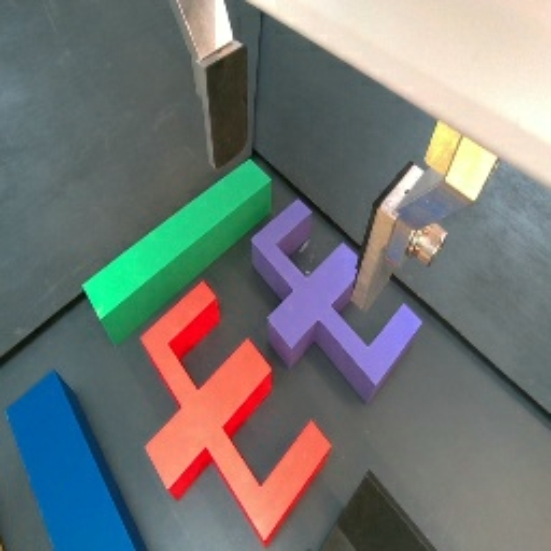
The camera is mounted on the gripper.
[request] Tell me the distance between the camera and the bar near (181, 250). In cm, please.
[reply] 31.9 cm
[request] From the camera's viewpoint, is the spot at (74, 194) closer in than the spot at (412, 224)?
[reply] No
[request] Give me the range from the camera to the spot at (106, 532). In cm, please.
[reply] 21.2 cm
[request] In three-dimensional space, how far apart are the spot at (239, 61) and the bar near (181, 250) (cm)?
[reply] 19.5 cm
[request] What depth would a depth sensor at the camera report for the spot at (41, 388) (cm)?
[reply] 25.5 cm
[request] Does the spot at (65, 293) or the spot at (239, 61) sit farther from the camera?
[reply] The spot at (65, 293)
[request] Estimate the real-world distance between the spot at (106, 532) and the spot at (65, 293). In cm, please.
[reply] 18.0 cm
